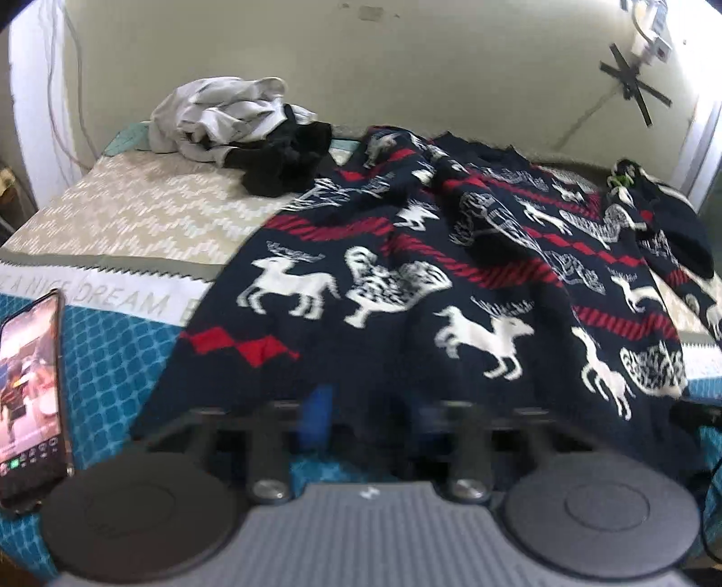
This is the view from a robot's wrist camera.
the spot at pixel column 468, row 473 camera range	66 millimeters.
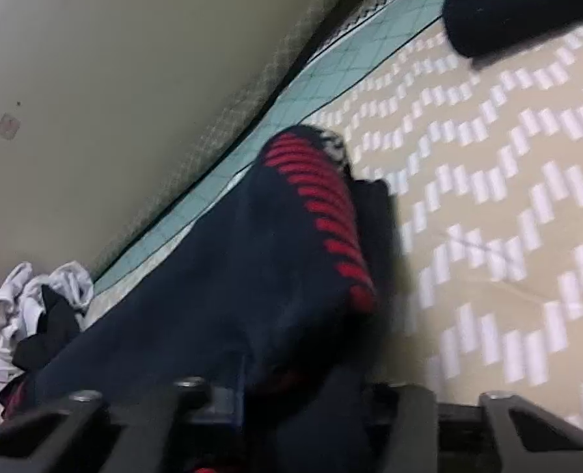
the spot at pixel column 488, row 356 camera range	131 millimeters.
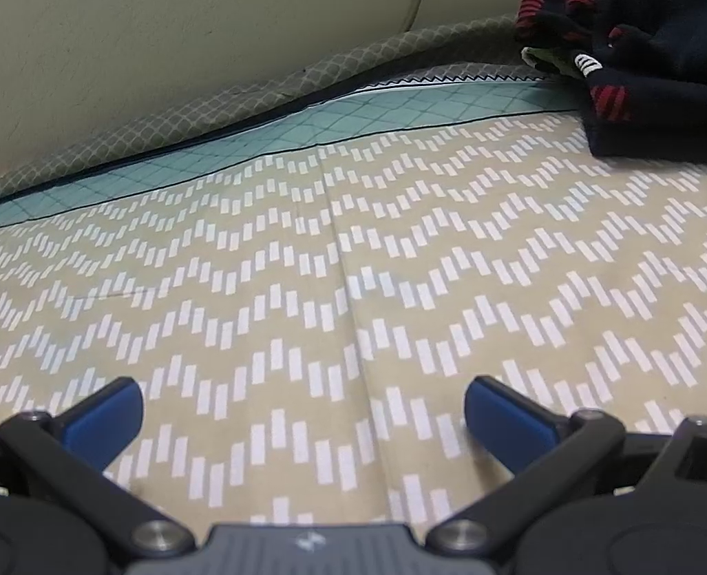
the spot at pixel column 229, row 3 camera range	393 millimeters.
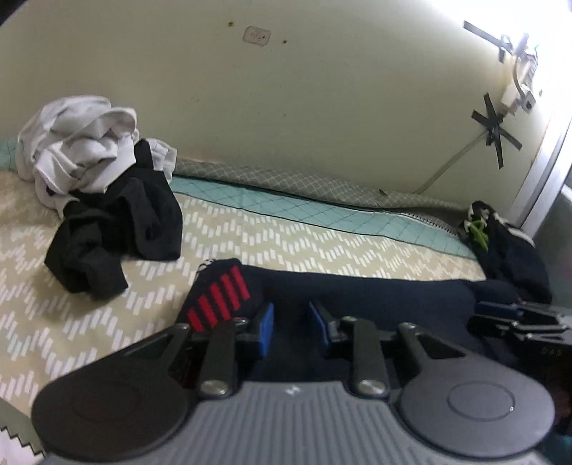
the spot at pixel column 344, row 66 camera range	336 millimeters.
